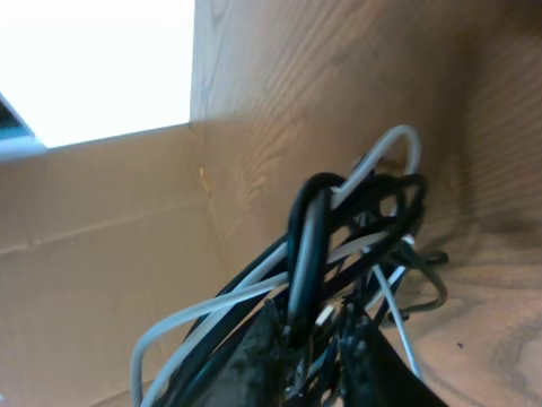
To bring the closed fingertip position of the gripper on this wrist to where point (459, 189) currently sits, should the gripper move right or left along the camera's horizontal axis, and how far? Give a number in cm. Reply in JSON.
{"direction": "right", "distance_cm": 9.4}

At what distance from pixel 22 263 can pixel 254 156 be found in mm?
662

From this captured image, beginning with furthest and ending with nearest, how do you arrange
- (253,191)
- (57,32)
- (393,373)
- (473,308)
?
1. (57,32)
2. (253,191)
3. (473,308)
4. (393,373)

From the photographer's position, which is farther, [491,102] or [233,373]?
[491,102]

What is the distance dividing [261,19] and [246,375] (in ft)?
1.261

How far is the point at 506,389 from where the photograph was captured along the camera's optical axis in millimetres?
196

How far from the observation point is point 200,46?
666 mm

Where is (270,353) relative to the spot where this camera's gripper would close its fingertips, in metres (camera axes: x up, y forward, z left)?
(0.003, -0.018, 0.008)

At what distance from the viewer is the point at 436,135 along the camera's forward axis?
196 mm

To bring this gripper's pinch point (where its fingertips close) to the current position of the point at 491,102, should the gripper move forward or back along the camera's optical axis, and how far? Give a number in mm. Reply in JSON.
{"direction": "forward", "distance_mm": 64}

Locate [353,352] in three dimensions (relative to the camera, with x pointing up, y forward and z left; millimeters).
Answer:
(-29, 69, -16)

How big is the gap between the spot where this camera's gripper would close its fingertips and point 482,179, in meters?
0.135

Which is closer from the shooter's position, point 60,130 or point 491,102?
point 491,102

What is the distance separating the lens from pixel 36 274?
868 millimetres

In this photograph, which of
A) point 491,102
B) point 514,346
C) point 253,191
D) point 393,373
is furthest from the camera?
point 253,191

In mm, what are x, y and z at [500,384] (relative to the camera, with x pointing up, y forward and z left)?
(-105, 199, -132)

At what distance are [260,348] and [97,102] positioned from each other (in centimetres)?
89.3

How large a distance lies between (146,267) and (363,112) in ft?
2.585

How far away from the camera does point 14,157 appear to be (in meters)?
0.914

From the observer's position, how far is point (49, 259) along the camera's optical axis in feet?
2.884

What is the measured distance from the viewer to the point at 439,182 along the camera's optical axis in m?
0.204

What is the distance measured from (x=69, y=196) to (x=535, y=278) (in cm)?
97.3

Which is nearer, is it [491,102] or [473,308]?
[491,102]

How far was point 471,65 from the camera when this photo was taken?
0.539ft

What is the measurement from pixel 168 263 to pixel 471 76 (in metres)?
0.866

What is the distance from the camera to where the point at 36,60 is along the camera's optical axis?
67.8 cm

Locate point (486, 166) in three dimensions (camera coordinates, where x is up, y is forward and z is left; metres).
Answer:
(0.018, 0.171, -0.106)
